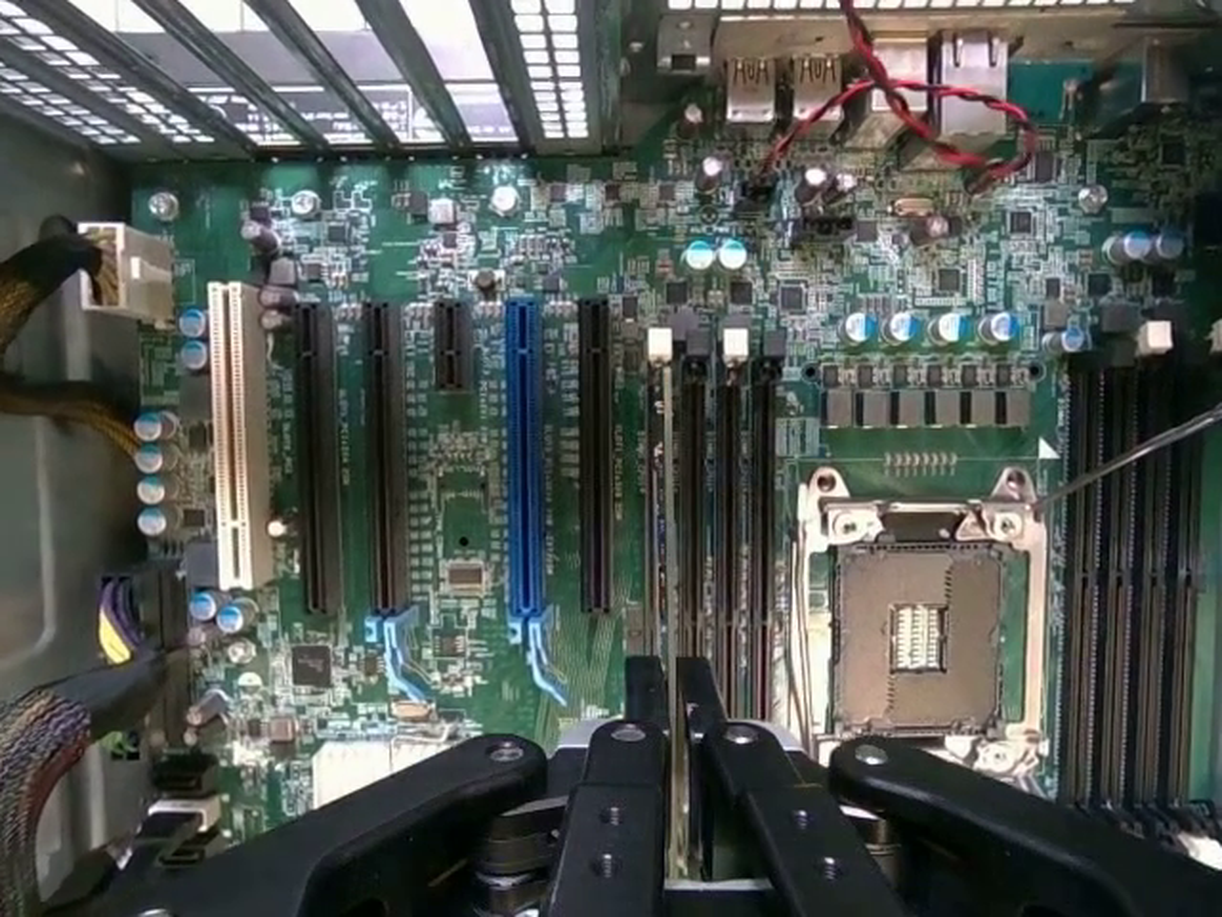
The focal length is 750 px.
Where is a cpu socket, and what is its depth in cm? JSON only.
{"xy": [936, 619], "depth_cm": 22.5}
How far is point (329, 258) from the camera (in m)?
0.220
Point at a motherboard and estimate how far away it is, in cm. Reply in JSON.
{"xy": [480, 556], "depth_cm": 22.6}
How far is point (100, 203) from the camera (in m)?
0.215
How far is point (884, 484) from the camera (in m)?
0.223
